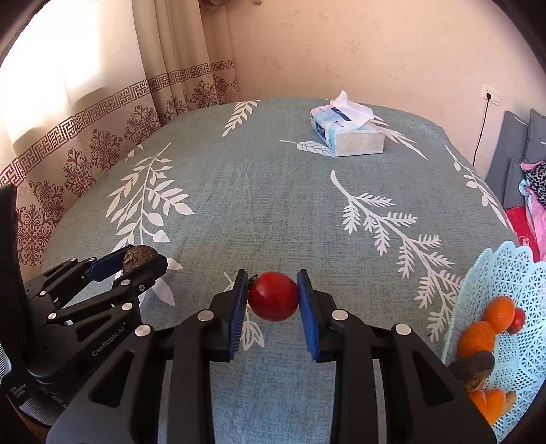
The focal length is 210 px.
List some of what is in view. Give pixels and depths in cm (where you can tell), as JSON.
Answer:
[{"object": "red tomato", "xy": [273, 295], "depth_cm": 10.4}, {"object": "brown fruit", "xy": [138, 257], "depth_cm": 15.2}, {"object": "pale blue lace-pattern basket", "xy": [505, 273]}, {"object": "small red fruit", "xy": [518, 320]}]

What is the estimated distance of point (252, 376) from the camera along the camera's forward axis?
126mm

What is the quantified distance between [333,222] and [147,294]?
211 mm

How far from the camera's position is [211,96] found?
70.8 cm

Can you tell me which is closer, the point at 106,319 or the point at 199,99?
the point at 106,319

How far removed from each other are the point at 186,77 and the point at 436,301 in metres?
0.931

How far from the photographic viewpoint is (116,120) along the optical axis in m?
0.430

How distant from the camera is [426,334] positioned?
12.2cm

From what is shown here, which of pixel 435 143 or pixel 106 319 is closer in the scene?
pixel 106 319

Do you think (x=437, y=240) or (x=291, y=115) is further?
(x=291, y=115)

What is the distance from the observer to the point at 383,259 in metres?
0.181

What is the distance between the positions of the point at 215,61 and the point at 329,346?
118.5cm

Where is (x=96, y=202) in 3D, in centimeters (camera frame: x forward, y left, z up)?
(29.5, 32.8, 4.0)

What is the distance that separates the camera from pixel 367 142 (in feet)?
0.942

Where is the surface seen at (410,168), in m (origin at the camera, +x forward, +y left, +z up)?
(0.270, -0.221, 0.088)

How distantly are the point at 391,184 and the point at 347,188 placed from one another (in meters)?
0.069

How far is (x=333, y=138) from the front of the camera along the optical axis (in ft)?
0.932

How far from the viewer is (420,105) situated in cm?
77.8
